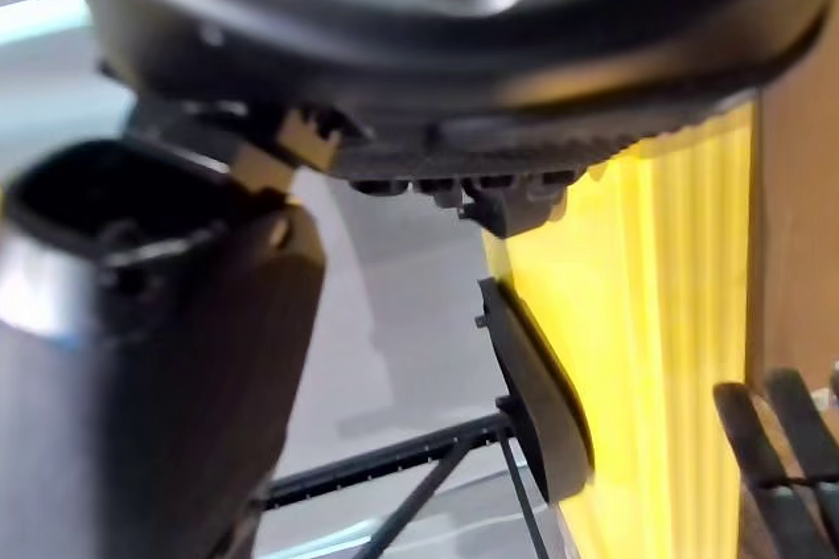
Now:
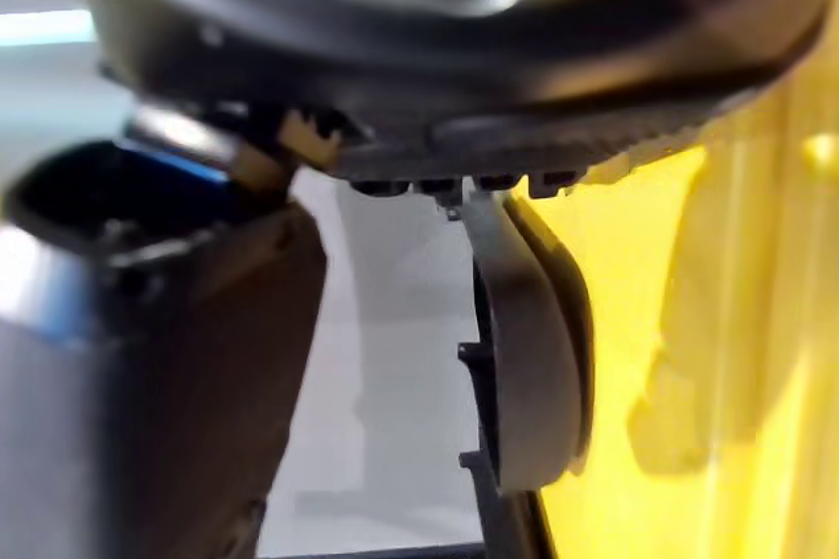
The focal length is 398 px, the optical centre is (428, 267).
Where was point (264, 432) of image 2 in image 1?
on the gripper
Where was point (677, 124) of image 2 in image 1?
on the gripper
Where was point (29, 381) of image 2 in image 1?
moved
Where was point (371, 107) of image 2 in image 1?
on the gripper
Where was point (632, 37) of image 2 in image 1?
on the gripper
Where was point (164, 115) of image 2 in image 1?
moved
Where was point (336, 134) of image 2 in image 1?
on the gripper
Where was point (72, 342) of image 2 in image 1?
moved
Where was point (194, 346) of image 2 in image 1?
on the gripper
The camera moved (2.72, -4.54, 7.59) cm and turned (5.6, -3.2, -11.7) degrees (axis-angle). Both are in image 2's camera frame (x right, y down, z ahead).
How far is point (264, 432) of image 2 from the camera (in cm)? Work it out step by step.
In image 1: it moves with the camera, so can't triangulate
Depth ≈ 6.2 cm
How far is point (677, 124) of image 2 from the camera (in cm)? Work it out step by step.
In image 1: it moves with the camera, so can't triangulate
Depth ≈ 6.2 cm
